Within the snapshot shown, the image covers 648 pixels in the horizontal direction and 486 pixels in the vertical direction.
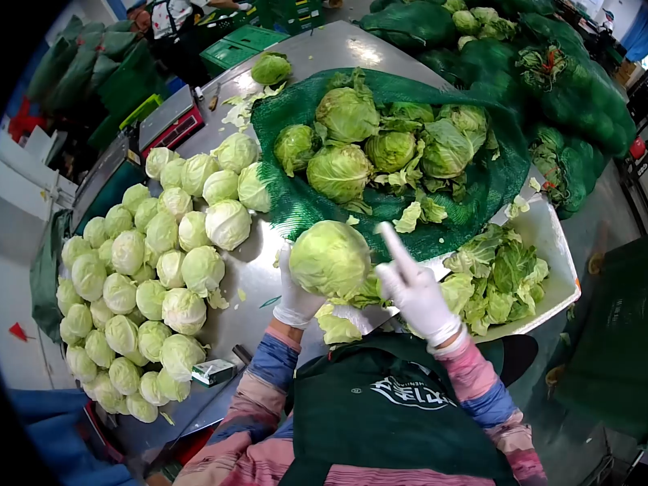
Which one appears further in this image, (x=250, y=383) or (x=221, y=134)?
(x=221, y=134)

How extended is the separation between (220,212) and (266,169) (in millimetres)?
156

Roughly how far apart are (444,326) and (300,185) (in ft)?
1.493

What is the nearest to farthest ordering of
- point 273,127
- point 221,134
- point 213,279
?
point 213,279 < point 273,127 < point 221,134

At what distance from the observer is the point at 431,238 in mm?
545

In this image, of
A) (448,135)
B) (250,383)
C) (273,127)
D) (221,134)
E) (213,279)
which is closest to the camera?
(250,383)

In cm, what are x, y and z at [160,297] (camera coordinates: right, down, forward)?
(-45.9, 14.5, 56.9)

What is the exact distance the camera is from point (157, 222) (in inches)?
22.17

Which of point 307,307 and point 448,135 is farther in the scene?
point 448,135

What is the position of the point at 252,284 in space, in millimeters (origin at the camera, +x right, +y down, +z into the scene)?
(-193, 110, 642)

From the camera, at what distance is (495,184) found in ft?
1.833

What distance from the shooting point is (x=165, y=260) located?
0.595 meters

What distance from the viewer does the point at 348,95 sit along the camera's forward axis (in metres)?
0.467

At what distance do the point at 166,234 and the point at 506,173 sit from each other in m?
0.987

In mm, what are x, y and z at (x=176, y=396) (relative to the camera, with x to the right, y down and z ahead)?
(-431, 416, 504)

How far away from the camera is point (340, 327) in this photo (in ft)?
1.875

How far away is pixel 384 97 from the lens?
57.3cm

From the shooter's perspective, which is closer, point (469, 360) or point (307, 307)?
point (469, 360)

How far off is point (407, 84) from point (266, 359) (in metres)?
0.792

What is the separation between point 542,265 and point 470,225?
529 millimetres

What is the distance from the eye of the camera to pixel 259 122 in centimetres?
57.0

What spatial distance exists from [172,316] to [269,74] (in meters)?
0.864

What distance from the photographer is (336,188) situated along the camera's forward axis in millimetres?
557
